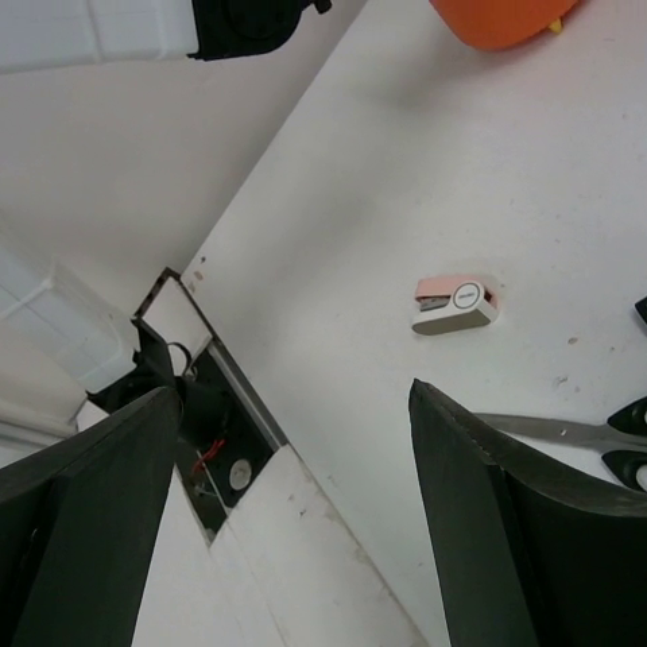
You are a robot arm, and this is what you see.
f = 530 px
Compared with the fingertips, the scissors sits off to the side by 18 centimetres right.
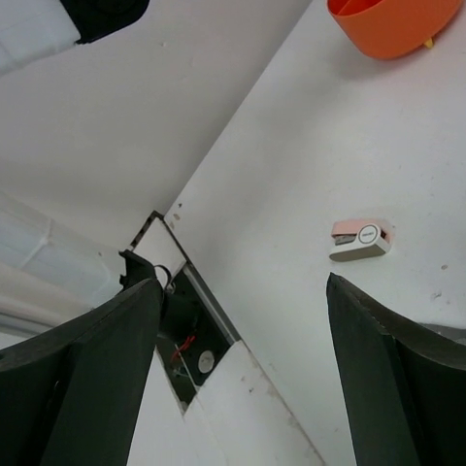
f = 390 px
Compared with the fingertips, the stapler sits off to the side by 11 centimetres right.
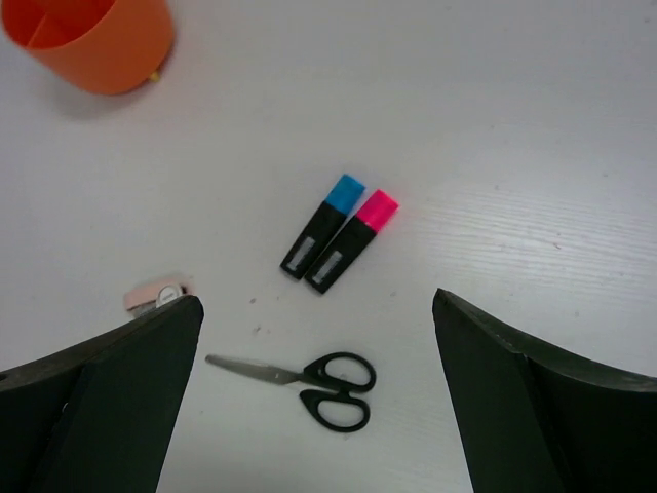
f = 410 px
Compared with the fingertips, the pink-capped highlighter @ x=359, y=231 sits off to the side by 3 centimetres right.
